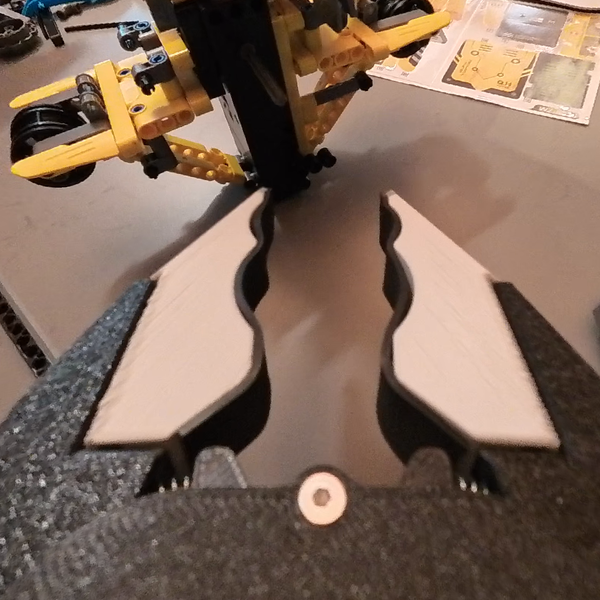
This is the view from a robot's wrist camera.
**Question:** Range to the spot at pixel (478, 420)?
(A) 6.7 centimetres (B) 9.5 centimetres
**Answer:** A

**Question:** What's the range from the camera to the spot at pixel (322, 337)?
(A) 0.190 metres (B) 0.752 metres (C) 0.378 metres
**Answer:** A

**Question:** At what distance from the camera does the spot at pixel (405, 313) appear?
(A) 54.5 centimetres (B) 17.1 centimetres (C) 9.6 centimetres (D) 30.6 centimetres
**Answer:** C

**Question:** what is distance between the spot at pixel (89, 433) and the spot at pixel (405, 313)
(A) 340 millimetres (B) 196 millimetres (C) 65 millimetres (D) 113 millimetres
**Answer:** C

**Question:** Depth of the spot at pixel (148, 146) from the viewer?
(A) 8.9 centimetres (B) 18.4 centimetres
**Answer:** B

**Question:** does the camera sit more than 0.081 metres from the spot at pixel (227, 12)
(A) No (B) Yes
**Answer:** B

